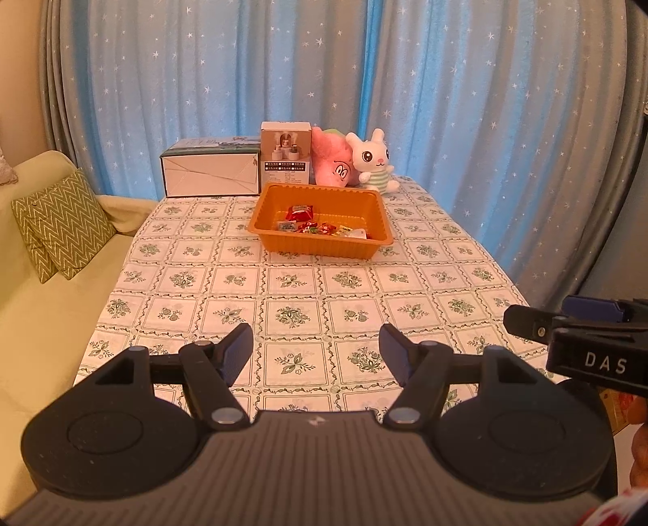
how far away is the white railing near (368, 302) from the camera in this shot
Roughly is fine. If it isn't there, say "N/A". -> N/A
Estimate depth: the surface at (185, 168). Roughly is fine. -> Looks like 73 centimeters.
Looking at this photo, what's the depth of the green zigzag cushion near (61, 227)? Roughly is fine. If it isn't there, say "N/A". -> That's 90 centimeters.
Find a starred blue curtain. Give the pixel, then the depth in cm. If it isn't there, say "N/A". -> (446, 101), 89 centimeters
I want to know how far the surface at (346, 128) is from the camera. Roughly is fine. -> 93 centimeters or so.
